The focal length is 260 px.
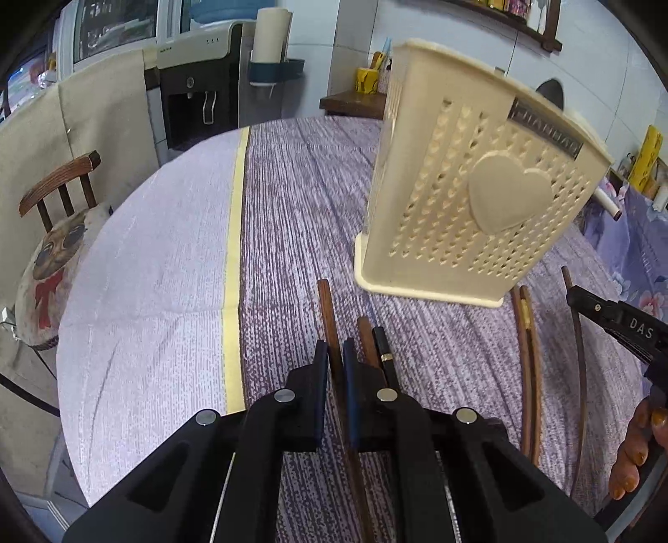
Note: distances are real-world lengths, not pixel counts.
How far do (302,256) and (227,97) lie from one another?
1.978 feet

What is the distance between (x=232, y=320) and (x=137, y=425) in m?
0.092

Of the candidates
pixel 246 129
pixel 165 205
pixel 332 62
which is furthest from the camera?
pixel 332 62

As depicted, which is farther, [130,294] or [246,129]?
[246,129]

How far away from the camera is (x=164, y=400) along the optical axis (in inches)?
4.29

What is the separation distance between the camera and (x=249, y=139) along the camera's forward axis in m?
0.322

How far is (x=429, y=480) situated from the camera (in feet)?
0.129

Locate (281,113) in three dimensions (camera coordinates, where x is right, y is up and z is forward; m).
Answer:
(-0.186, 0.578, 0.739)

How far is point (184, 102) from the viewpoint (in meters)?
0.544

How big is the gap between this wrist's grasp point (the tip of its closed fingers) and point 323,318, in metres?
0.030

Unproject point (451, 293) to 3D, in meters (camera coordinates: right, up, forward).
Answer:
(0.087, -0.009, 0.176)

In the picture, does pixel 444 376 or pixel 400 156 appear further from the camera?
pixel 444 376

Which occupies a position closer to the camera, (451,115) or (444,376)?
(451,115)

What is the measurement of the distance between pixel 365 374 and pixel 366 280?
0.315 feet

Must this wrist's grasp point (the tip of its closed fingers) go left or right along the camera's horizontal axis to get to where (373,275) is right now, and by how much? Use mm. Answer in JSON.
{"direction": "right", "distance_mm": 26}

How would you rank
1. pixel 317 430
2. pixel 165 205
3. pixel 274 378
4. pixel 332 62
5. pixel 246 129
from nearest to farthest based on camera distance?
1. pixel 317 430
2. pixel 274 378
3. pixel 165 205
4. pixel 246 129
5. pixel 332 62

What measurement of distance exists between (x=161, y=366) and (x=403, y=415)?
0.136 meters

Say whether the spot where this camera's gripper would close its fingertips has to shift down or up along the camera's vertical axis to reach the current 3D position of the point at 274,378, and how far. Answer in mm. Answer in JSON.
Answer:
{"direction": "down", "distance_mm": 19}

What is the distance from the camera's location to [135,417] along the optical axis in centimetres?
9.7

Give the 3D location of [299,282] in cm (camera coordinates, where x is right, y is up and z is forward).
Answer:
(-2.4, -0.1, 17.4)

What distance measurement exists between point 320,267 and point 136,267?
152 millimetres

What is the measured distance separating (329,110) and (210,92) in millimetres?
354

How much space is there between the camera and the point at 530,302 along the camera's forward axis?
0.610ft

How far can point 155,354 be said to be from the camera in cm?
12.4

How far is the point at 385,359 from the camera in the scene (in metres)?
0.140

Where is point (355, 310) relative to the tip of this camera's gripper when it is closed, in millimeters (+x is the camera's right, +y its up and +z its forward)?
(13, 15, 35)

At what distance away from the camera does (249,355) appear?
0.137 m
